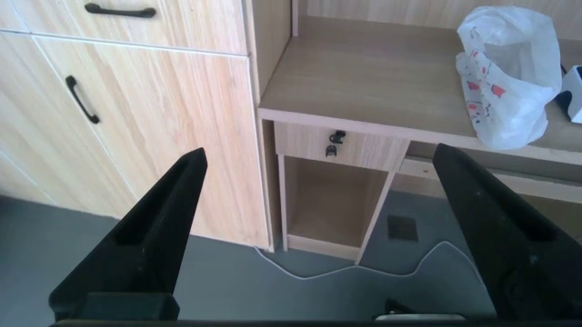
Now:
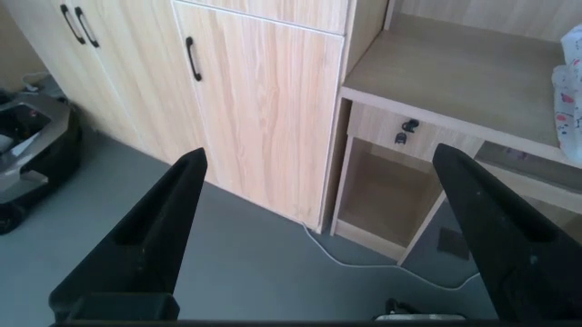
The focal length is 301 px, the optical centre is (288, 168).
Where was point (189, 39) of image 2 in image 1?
[70, 79]
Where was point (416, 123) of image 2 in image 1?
[343, 134]
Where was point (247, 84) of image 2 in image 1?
[154, 118]
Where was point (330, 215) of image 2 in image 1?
[279, 233]
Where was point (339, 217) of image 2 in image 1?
[289, 232]
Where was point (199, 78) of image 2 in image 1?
[96, 120]
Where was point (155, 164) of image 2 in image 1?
[75, 216]
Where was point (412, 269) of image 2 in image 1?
[369, 264]
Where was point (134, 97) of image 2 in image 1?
[22, 150]
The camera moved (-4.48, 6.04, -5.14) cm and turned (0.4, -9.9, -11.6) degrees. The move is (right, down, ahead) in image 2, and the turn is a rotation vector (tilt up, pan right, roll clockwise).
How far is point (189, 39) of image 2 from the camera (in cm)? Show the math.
Same point in image 1: (70, 79)
Lens distortion: small
Without the rotation = (70, 79) rotated by (-0.4, 9.9, 11.6) degrees = (160, 56)
Parallax in x = 160 - 189 = -29 px
Pixels from centre = 160 - 288 = -128 px
Depth = (focal length * move right - pixels from centre * move ahead) / parallax = (301 * (-4.48) - (-128) * (-5.14)) / (-29) = (-1348.48 - 657.92) / (-29) = -2006.4 / (-29) = 69.2 cm
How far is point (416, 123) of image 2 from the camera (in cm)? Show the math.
Same point in image 1: (343, 134)
Lens distortion: small
Without the rotation = (343, 134) rotated by (-0.4, 9.9, 11.6) degrees = (405, 152)
Parallax in y = 152 - 123 = 29 px
Pixels from centre = 152 - 168 = -16 px
Depth = (focal length * move down - pixels from centre * move ahead) / parallax = (301 * 6.04 - (-16) * (-5.14)) / 29 = (1818.04 - 82.24) / 29 = 1735.8 / 29 = 59.9 cm
